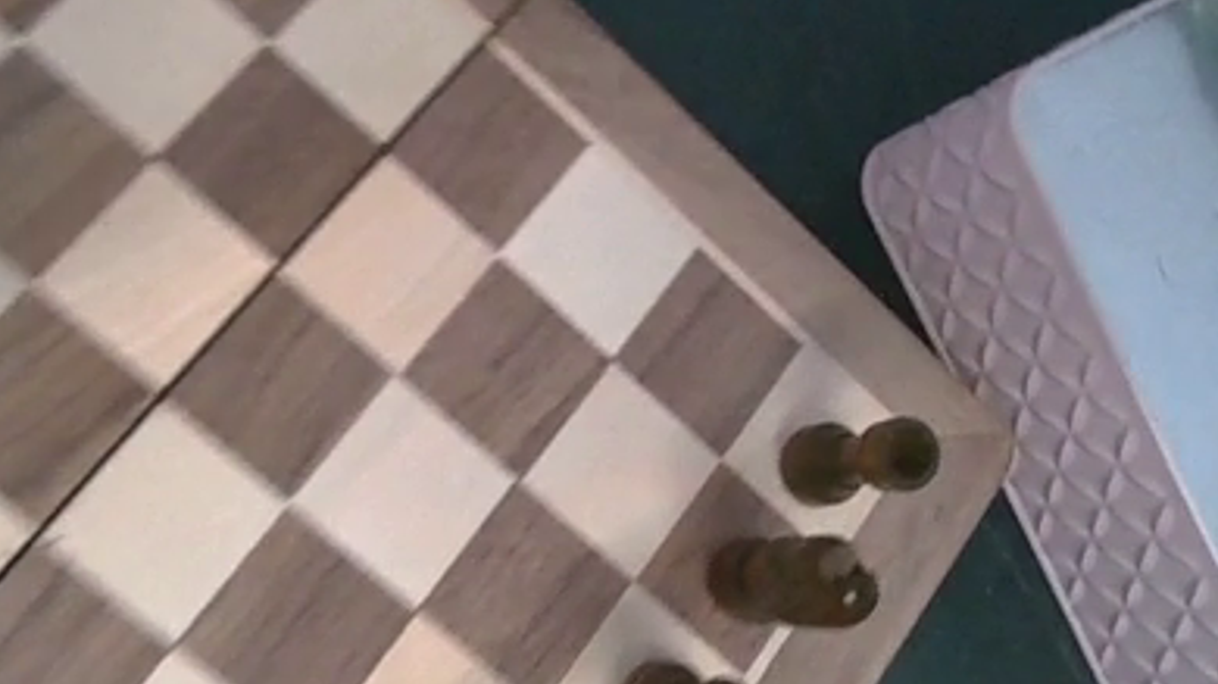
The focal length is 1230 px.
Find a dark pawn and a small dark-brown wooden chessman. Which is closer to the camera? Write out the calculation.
Dark pawn: at (788, 579), depth ~ 21.4 cm
Small dark-brown wooden chessman: at (826, 460), depth ~ 23.6 cm
Depths: 21.4 < 23.6
Closer: dark pawn
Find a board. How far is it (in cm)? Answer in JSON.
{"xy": [235, 404], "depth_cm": 21.3}
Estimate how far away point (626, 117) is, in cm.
24.3
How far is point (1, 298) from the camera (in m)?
0.202
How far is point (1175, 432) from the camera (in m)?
0.309
